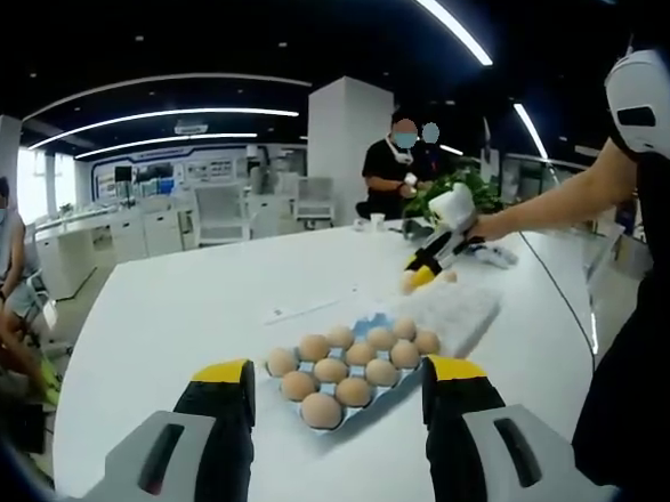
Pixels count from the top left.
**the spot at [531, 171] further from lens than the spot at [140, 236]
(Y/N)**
Y

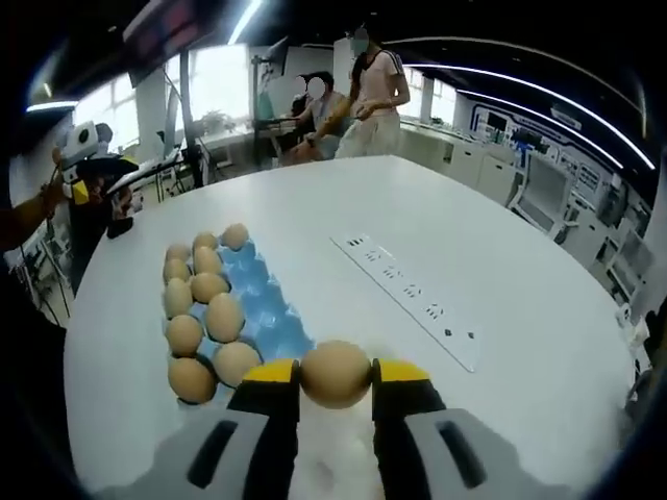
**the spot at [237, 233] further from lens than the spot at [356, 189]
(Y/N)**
N

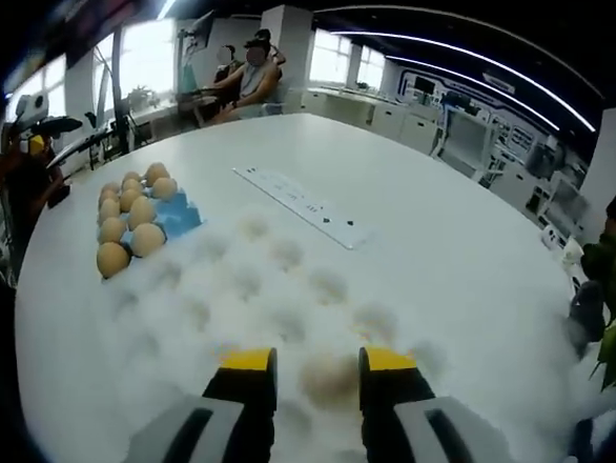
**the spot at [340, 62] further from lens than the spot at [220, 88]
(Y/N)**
Y

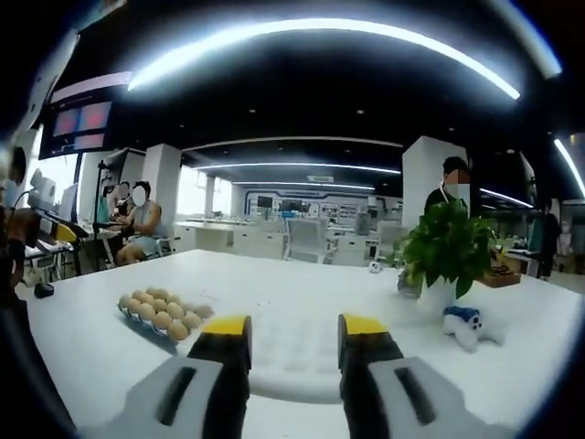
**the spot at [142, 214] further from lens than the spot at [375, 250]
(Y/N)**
N

